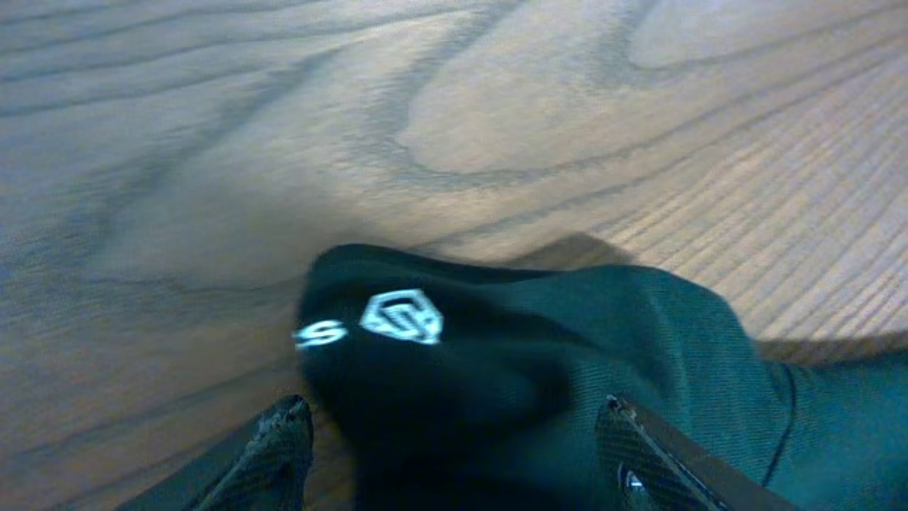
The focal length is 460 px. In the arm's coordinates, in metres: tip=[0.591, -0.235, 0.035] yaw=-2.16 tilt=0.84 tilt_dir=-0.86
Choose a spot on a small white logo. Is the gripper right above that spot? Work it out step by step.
Small white logo: pixel (402, 317)
Where the gripper would land: (425, 419)
Offset right in the image ≈ -0.009 m
Offset up in the image ≈ 0.024 m
Image right, in the arm's axes = (cos(yaw), sin(yaw)) = (cos(-2.16), sin(-2.16)) = (-0.556, -0.831)
Image up, in the arm's axes = (-sin(yaw), cos(yaw)) = (0.831, -0.556)
Move = offset right · image right + offset up · image up = -0.009 · (-0.556, -0.831) + 0.024 · (0.831, -0.556) = (0.025, -0.006) m
Goal = tip + move = (0.591, -0.235) + (0.025, -0.006) = (0.616, -0.241) m
Distance to move = √(0.025² + (-0.006)²) = 0.026 m
Lined up (within 0.02 m)? 0.026 ≥ 0.02, so no
